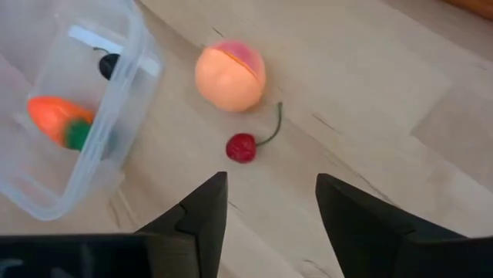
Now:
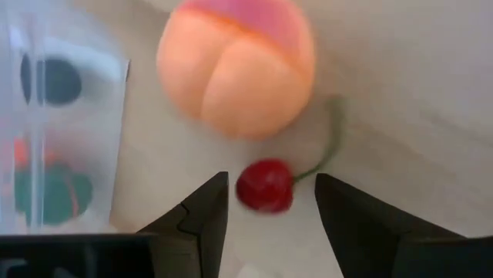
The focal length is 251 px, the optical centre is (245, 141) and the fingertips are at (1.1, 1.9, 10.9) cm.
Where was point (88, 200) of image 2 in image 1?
[112, 150]
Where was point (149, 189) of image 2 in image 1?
[159, 147]
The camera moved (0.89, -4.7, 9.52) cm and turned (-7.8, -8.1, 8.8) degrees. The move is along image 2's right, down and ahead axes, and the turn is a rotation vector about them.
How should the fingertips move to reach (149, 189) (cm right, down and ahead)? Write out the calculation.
Same point in image 1: (159, 147)
Lens distortion: small
Without the rotation = (159, 147) rotated by (7.8, 8.1, -8.8) degrees = (196, 123)
Disparity in y = 123 − 189 = -66 px
Pixels from centre = 123 − 141 = -18 px
Depth = (focal length × move down − pixels from centre × move ahead) ÷ disparity = (251 × (-4.7) − (-18) × 9.52) ÷ (-66) = (-1179.7 − (-171.36)) ÷ (-66) = -1008.34 ÷ (-66) = 15.3 cm
Right of the camera = (x − centre x) × depth ÷ focal length = (149 − 245) × 15.3 ÷ 251 = -5.9 cm
Down from the camera = (y − centre y) × depth ÷ focal length = (189 − 141) × 15.3 ÷ 251 = 2.9 cm
From the fingertips = (right, down, depth) − fingertips = (-5.9, 2.9, 15.3) − (1.1, 1.9, 10.9) = (-7.0, 1.0, 4.4) cm
Is that point where the fingertips would close? no
